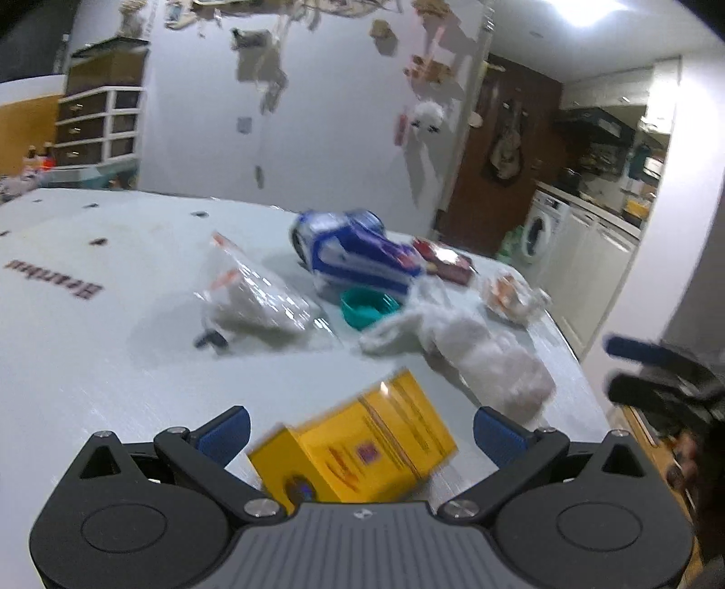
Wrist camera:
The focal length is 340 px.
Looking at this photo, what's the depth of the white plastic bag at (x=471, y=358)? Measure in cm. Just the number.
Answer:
24.2
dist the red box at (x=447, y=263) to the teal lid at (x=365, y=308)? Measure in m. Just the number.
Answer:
0.160
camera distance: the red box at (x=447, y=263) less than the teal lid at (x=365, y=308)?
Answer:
no
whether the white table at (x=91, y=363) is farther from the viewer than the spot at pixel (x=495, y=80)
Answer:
no
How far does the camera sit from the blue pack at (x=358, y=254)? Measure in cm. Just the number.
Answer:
30.4
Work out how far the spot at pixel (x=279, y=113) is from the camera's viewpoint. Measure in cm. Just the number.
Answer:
89.1
